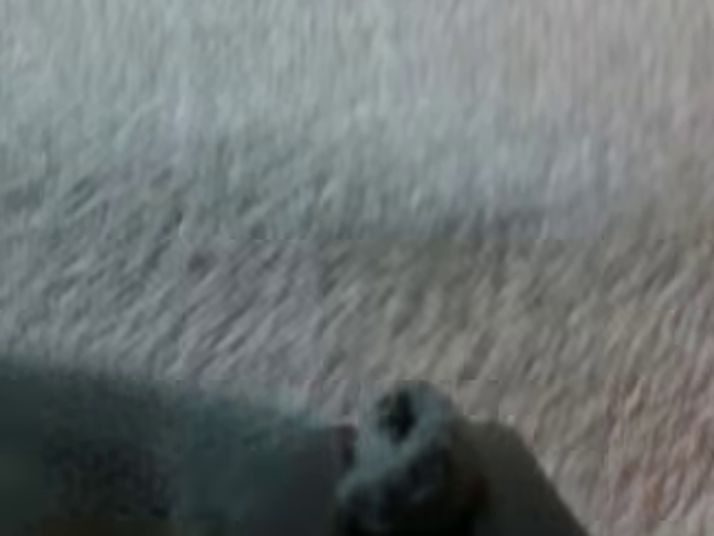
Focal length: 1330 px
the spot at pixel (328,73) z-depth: 8.7 in
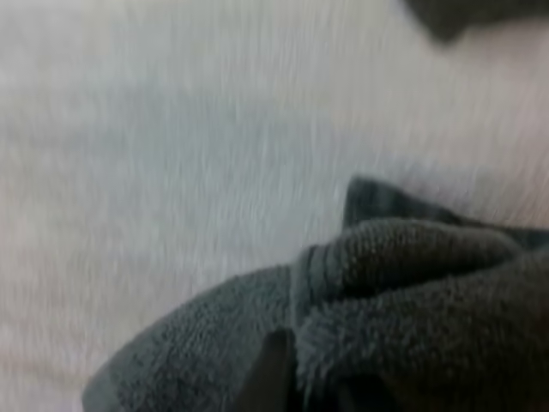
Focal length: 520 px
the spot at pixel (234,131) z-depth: 14.1 in
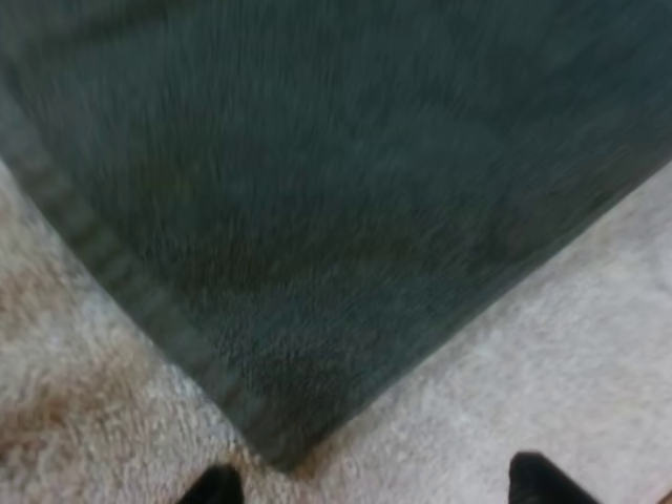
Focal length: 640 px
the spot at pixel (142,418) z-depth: 8.6 in
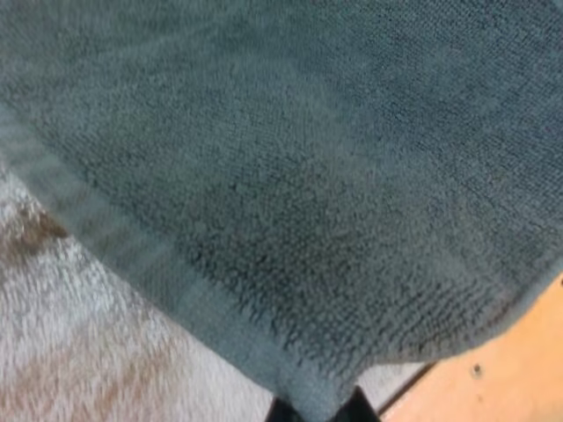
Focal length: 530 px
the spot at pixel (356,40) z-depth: 6.8 in
